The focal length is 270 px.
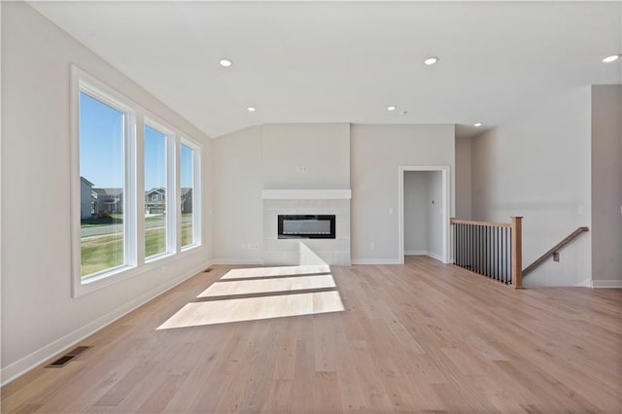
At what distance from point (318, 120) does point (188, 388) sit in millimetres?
4808

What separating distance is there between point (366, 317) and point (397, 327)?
0.35 meters

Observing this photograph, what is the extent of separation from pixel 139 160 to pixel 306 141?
3173 millimetres

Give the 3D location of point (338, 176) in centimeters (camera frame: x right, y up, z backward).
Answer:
(58, 65, -570)

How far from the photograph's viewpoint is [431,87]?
160 inches

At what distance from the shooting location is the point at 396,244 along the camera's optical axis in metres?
5.77

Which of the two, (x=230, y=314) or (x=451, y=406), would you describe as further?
(x=230, y=314)

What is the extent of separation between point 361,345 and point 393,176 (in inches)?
164

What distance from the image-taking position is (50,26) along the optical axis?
2236mm

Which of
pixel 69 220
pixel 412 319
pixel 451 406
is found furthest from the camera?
pixel 412 319

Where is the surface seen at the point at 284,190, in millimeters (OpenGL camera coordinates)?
(-548, 329, -5539)

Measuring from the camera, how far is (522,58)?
3264 mm

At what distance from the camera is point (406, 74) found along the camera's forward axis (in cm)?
363

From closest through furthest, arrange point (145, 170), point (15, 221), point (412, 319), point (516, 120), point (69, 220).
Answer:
point (15, 221), point (69, 220), point (412, 319), point (145, 170), point (516, 120)

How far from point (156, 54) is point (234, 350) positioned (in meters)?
3.13

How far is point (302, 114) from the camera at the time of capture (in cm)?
514

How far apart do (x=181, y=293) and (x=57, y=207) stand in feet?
6.68

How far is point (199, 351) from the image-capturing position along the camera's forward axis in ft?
7.42

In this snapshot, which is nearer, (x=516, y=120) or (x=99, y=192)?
(x=99, y=192)

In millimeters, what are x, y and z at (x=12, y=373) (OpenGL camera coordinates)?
(-2090, -1166, -1889)

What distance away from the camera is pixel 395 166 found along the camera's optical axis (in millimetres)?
5812

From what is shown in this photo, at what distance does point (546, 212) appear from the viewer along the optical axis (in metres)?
4.76

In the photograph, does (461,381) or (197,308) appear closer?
(461,381)
